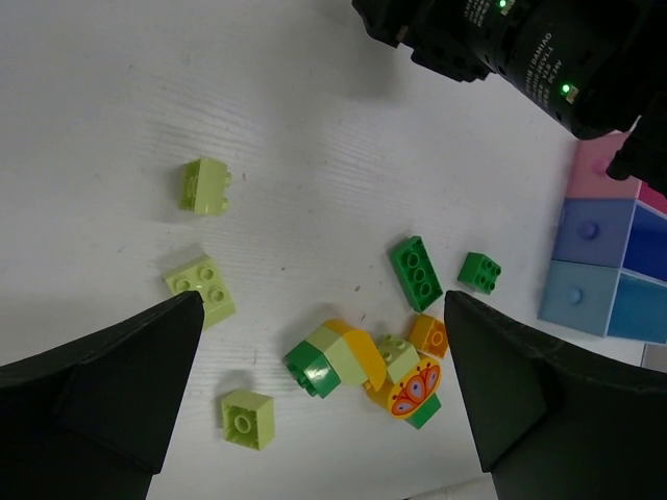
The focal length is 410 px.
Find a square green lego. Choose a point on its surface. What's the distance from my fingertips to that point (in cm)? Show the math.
Where the fingertips would meet: pixel (320, 300), depth: about 14.9 cm
Square green lego: pixel (198, 275), depth: about 25.9 cm
Ahead = object depth - fingertip depth = 25.9 - 14.9 = 11.0 cm
Right of the fingertips: about -8.2 cm
Down from the fingertips: about -0.4 cm
Distance = sqrt(ahead^2 + right^2 + down^2) = sqrt(11.0^2 + (-8.2)^2 + (-0.4)^2) = 13.7 cm
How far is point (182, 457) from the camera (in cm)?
28.8
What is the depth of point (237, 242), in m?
0.29
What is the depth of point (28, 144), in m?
0.22
